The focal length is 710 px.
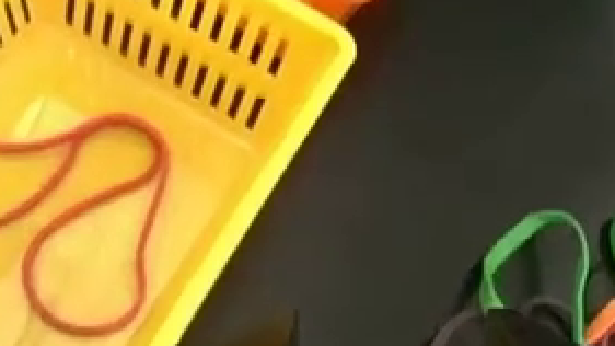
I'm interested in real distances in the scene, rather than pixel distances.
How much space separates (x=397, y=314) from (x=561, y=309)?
63 millimetres

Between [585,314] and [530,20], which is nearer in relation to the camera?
[585,314]

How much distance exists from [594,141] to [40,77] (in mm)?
219

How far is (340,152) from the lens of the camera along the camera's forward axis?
0.259m

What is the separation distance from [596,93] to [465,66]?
6.5 cm

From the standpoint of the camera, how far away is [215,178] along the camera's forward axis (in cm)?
23.4

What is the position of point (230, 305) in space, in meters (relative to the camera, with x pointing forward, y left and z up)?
(0.218, 0.024, -0.041)

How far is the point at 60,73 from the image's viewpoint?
238 mm

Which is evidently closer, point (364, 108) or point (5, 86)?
point (5, 86)

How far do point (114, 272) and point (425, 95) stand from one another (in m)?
0.142

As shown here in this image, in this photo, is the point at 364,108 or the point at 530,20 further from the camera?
the point at 530,20

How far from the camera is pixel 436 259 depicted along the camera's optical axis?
247 millimetres

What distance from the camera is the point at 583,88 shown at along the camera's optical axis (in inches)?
12.32

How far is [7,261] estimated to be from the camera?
0.203 metres

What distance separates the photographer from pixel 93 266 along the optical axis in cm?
20.9

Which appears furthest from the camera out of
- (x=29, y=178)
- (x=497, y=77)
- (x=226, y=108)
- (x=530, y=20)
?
(x=530, y=20)

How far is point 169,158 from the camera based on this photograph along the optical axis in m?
0.232

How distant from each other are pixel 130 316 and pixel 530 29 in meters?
0.222

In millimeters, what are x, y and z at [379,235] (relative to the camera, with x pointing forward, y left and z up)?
(245, -25, -22)

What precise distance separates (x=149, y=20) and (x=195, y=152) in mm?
44

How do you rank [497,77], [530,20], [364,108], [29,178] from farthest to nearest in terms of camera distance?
[530,20], [497,77], [364,108], [29,178]

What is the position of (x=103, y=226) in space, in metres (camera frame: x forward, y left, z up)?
(0.216, 0.062, -0.017)

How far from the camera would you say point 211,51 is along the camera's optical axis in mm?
229
